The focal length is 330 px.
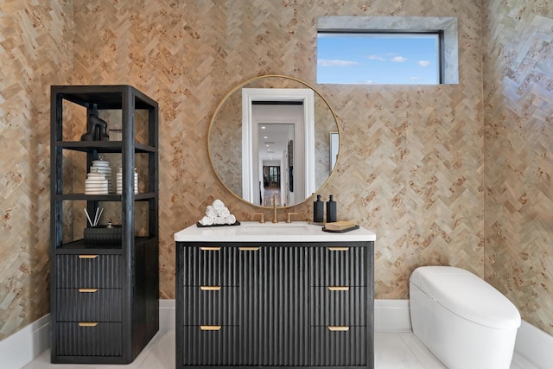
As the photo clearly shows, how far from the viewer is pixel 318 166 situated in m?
2.58

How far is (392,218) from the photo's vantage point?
262 centimetres

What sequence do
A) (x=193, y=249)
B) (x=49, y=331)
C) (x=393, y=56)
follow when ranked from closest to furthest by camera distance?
(x=193, y=249) → (x=49, y=331) → (x=393, y=56)

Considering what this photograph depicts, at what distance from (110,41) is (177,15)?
1.87 ft

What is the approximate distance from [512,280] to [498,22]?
1.88m

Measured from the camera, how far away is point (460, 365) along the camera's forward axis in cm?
193

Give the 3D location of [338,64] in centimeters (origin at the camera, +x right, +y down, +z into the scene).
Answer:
(52, -102, 281)

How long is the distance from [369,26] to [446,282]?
6.75 ft

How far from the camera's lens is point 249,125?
2.58 meters

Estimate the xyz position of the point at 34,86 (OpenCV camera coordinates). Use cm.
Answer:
(-163, -66, 223)

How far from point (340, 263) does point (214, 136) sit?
4.43ft

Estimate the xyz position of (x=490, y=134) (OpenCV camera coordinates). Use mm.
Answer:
(1634, -383, 2529)

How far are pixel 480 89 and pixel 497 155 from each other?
56 centimetres

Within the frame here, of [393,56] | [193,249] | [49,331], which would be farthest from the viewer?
[393,56]

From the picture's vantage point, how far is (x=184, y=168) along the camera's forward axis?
8.57 feet

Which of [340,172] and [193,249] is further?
[340,172]

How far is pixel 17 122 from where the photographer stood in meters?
2.09

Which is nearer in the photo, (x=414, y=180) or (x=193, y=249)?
(x=193, y=249)

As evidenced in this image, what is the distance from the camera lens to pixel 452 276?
2291mm

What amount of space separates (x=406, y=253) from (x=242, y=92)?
182cm

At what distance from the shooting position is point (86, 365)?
82.4 inches

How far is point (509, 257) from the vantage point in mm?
2348
